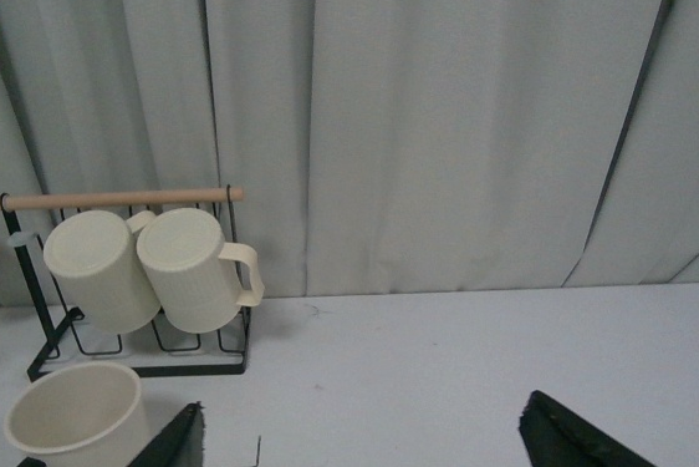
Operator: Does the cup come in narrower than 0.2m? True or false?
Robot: true
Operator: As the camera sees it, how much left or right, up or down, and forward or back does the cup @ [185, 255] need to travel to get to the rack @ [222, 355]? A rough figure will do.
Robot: 0.01m to the right / 0.10m down / 0.11m forward
